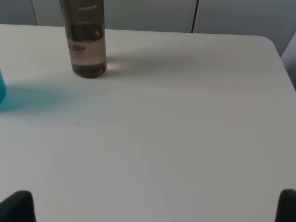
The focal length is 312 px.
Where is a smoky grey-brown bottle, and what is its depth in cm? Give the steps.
Pixel: (84, 43)
Edge pixels: (67, 37), (105, 35)
Size in the image = sqrt((105 - 67)^2 + (37 - 35)^2) = 38 px
Physical size ≈ 6.1 cm
Distance from the camera = focal length * physical size / size in the image = 312 * 6.1 / 38 = 50.1 cm
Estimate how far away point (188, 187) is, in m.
0.41
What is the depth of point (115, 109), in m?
0.50
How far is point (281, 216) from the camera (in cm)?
11.3
